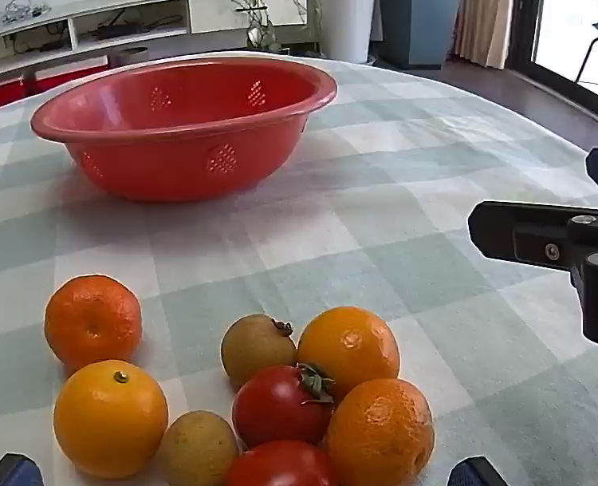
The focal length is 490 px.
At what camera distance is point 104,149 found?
243 millimetres

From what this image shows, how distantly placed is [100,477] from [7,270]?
0.511 feet

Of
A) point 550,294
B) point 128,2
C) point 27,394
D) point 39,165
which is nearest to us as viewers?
point 27,394

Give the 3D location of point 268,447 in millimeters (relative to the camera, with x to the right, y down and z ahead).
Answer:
(-8, 58, 133)

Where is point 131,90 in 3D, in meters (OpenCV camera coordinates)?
(-0.129, -0.126, 0.366)

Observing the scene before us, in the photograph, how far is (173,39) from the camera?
2164mm

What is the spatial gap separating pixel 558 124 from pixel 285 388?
2.22 meters

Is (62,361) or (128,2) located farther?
(128,2)

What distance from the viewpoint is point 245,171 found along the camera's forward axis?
27.7 cm

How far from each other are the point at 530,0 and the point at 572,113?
75.8cm

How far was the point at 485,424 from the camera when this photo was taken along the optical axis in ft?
0.56

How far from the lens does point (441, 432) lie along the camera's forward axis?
0.17 meters

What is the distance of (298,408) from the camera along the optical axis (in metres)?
0.15

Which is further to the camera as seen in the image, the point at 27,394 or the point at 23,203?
the point at 23,203

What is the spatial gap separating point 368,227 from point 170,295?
0.386 ft

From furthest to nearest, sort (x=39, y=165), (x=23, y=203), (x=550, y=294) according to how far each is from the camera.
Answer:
(x=39, y=165), (x=23, y=203), (x=550, y=294)

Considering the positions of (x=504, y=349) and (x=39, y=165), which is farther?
(x=39, y=165)

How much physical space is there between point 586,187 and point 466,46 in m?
2.52

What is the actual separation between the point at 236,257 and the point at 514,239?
0.15 m

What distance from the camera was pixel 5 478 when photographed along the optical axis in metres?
0.08

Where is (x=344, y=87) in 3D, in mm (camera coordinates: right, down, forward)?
(49, -164, 500)

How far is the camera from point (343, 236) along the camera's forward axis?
27.0 cm

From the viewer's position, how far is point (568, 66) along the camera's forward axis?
95.07 inches
